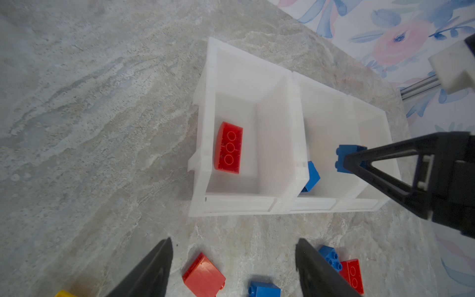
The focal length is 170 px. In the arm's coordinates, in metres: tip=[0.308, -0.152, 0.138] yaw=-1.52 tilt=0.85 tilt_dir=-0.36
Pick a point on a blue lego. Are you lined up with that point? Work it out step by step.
Blue lego: at (314, 174)
Where the gripper would land, going straight down: (188, 226)
Gap right in the picture: about 0.189 m
Gap up in the picture: about 0.066 m
Picture right, in the arm's axes = (cos(yaw), sin(yaw)) = (cos(-1.52), sin(-1.52)) = (0.051, -0.999)
Picture up, in the arm's axes = (-sin(yaw), cos(yaw)) = (0.999, 0.051)
Move = gap right * picture right + gap up * picture up = 0.189 * (0.051, -0.999) + 0.066 * (0.999, 0.051) = (0.076, -0.185) m
Goal = tip + move = (0.308, -0.152) + (0.076, -0.185) = (0.384, -0.337) m
Length of the move = sqrt(0.076^2 + (-0.185)^2) = 0.200 m
Lined up (within 0.02 m)? 0.200 >= 0.02, so no
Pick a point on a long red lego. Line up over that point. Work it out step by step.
Long red lego: at (350, 272)
Where the gripper would land, going straight down: (188, 226)
Gap right in the picture: about 0.263 m
Gap up in the picture: about -0.078 m
Picture right, in the arm's axes = (cos(yaw), sin(yaw)) = (cos(-1.52), sin(-1.52)) = (0.051, -0.999)
Picture up, in the arm's axes = (-sin(yaw), cos(yaw)) = (0.999, 0.051)
Move = gap right * picture right + gap up * picture up = 0.263 * (0.051, -0.999) + (-0.078) * (0.999, 0.051) = (-0.065, -0.267) m
Goal = tip + move = (0.308, -0.152) + (-0.065, -0.267) = (0.243, -0.419) m
Length of the move = sqrt((-0.065)^2 + (-0.267)^2) = 0.275 m
Already lined up (within 0.02 m)? 0.275 >= 0.02, so no
